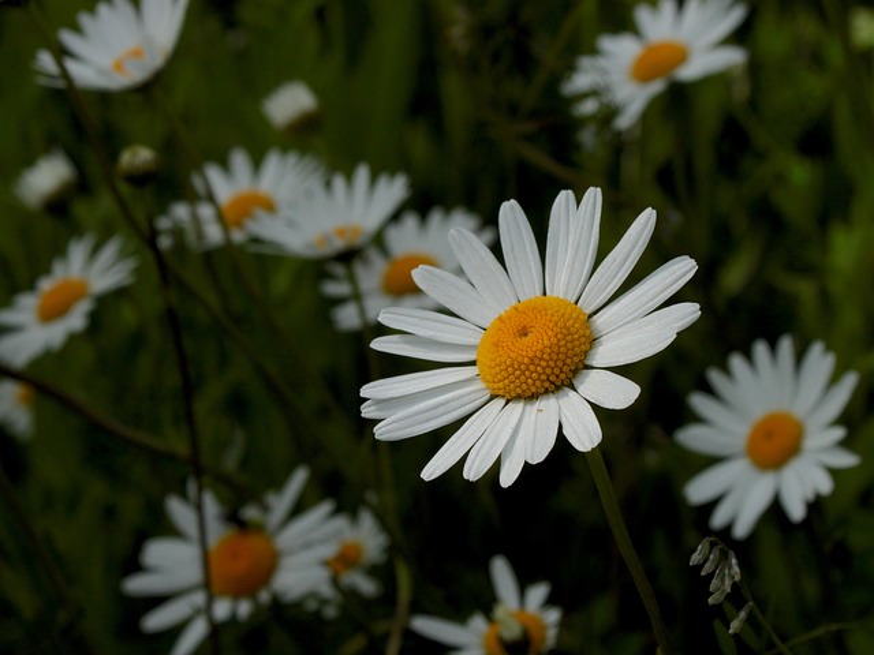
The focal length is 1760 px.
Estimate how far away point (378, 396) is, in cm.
23.1
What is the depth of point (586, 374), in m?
0.229
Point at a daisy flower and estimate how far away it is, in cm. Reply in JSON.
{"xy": [527, 339], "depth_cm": 23.1}
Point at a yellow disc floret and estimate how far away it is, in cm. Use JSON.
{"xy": [534, 347], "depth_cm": 23.0}
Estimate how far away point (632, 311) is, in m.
0.226
